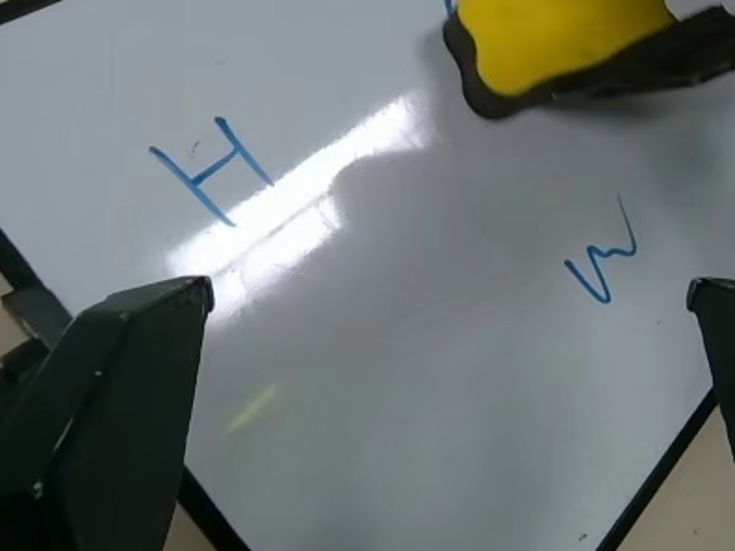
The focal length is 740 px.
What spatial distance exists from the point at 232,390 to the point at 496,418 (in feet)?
0.221

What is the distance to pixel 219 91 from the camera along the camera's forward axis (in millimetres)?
179

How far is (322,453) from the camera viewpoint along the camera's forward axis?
0.551 feet

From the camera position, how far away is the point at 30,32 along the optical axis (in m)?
0.165

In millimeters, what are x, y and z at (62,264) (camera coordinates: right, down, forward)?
(-64, -2, 156)

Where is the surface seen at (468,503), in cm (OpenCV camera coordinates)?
(2.4, 5.5, 17.8)

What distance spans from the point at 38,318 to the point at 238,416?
0.046 meters

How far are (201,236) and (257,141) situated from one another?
0.093 feet

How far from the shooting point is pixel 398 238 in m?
0.189

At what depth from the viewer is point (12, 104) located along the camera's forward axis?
0.525 ft

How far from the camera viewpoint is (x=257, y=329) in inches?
6.65

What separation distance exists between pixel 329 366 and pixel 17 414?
0.110 metres

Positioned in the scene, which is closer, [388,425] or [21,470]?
[21,470]

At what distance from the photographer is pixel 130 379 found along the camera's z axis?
0.248ft

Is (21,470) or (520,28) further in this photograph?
(520,28)

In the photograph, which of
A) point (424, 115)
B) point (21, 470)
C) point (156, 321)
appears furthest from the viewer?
point (424, 115)

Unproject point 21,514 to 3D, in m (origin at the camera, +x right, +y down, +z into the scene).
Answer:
(-0.028, 0.019, 0.061)

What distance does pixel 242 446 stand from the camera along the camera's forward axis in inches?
6.35

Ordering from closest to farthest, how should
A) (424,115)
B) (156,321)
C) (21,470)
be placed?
(21,470), (156,321), (424,115)

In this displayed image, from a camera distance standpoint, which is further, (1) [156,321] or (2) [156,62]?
(2) [156,62]

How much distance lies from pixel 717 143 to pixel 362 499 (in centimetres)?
17.2

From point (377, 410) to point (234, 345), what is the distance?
0.122ft

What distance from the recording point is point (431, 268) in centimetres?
19.0
